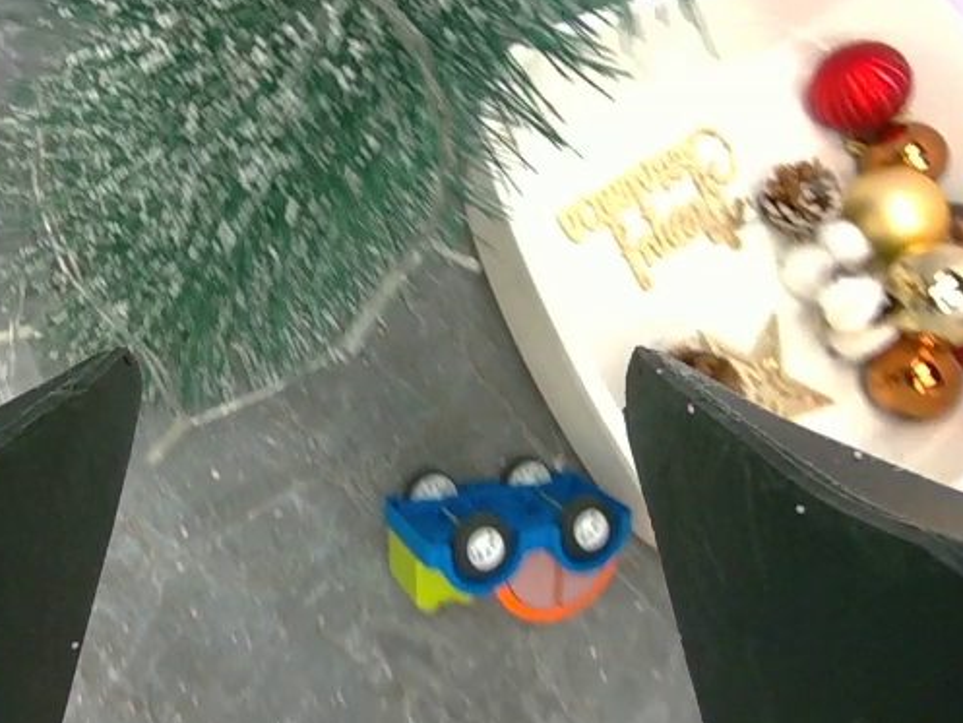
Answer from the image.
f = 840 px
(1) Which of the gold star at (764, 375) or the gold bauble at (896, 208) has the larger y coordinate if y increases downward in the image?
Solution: the gold star
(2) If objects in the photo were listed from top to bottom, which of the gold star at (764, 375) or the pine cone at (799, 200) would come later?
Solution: the gold star
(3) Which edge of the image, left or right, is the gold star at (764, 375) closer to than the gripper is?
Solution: right
